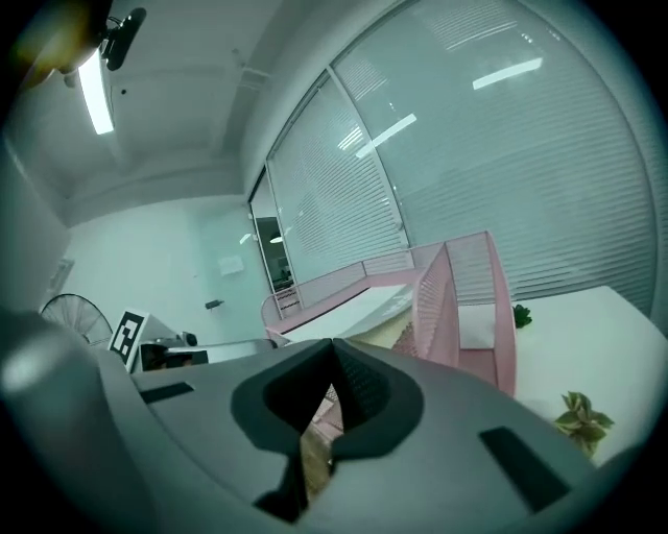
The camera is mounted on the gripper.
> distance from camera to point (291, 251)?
1395 millimeters
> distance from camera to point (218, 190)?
1820 millimeters
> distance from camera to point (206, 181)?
1722 millimeters
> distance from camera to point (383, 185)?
666 millimeters
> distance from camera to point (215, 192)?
1788 millimeters
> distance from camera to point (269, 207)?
2402 millimeters
